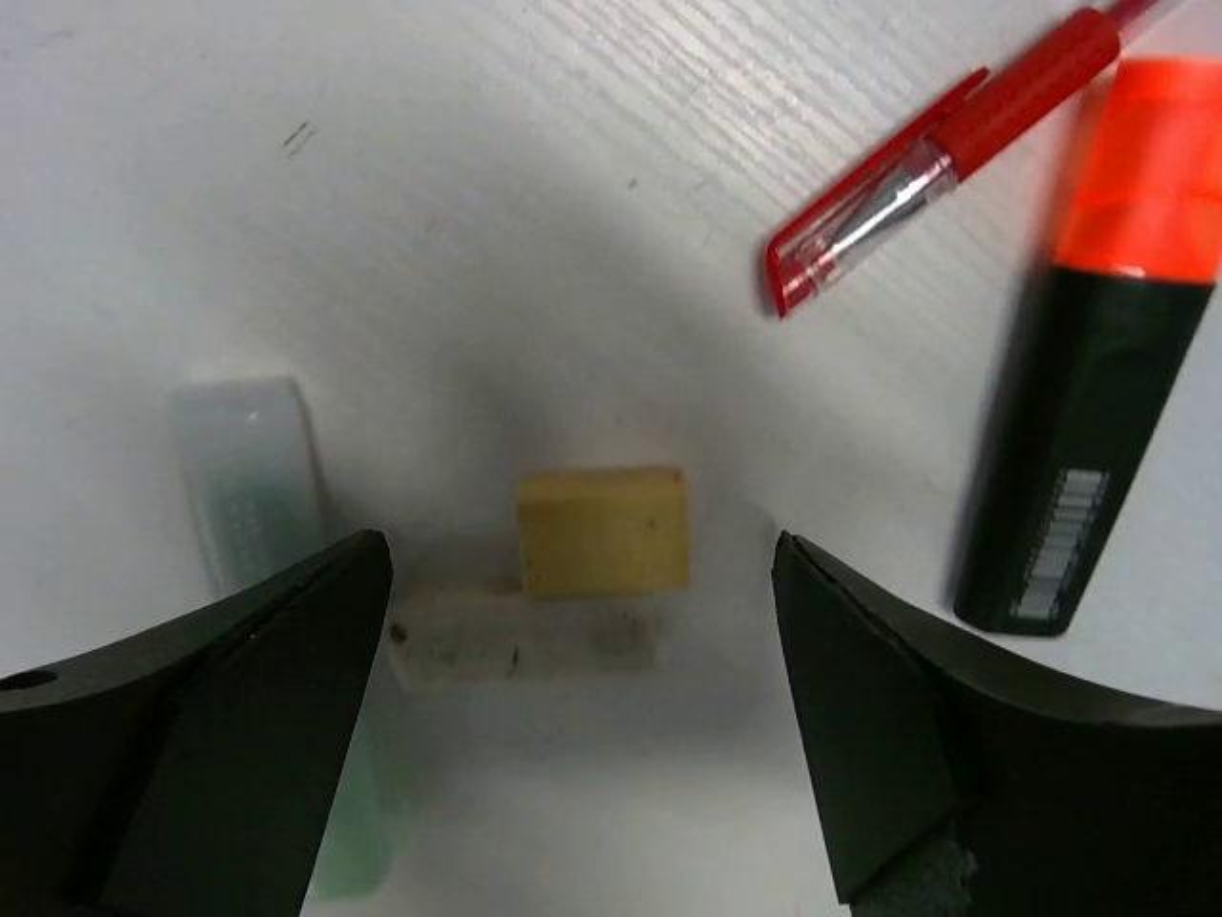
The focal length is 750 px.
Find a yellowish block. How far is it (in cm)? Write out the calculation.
Location: (602, 532)
Opposite edges: (520, 536), (687, 528)
Size in the image = sqrt((687 - 520)**2 + (536 - 528)**2) = 167 px
Real size ~ 3.2 cm
Depth = focal length * real size / size in the image = 750 * 3.2 / 167 = 14.4 cm
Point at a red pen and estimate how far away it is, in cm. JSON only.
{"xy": [917, 182], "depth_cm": 12.4}
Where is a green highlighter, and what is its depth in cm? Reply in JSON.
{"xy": [245, 469], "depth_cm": 14.1}
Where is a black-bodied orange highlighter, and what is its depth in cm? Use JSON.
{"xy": [1089, 402], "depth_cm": 13.1}
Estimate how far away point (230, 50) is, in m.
0.121
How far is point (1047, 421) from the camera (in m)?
0.135
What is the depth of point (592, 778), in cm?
17.6
